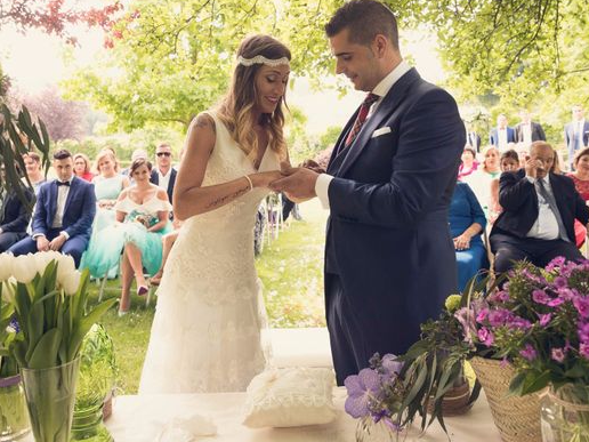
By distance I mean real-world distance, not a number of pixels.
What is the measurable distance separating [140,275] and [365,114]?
4.12m

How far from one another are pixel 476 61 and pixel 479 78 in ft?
0.43

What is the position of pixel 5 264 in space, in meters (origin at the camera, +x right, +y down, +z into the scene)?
(-0.59, 0.09, 1.05)

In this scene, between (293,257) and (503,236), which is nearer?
(503,236)

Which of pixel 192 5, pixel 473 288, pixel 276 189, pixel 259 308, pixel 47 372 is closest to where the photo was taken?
pixel 47 372

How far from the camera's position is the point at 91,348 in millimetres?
1238

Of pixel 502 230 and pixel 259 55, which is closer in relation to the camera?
pixel 259 55

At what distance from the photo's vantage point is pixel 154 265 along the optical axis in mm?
5858

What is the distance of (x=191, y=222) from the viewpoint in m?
2.39

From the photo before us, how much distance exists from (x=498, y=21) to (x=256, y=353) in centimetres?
284

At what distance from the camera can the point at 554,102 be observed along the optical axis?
647cm

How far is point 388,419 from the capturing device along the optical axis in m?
1.14

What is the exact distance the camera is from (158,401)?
4.83ft

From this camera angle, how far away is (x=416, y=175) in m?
1.76

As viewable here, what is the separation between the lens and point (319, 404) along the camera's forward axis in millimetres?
1252

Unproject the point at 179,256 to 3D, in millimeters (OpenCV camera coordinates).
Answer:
(-523, 161, 2392)

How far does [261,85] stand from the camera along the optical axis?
225 cm

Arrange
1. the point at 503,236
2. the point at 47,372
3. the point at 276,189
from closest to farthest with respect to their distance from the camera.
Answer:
1. the point at 47,372
2. the point at 276,189
3. the point at 503,236

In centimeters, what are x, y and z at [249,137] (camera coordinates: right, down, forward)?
(-20, -36, 229)

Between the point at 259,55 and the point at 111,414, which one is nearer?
the point at 111,414

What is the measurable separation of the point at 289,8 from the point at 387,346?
2.85 m

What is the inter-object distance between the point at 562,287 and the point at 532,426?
39cm

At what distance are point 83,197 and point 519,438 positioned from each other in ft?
17.2
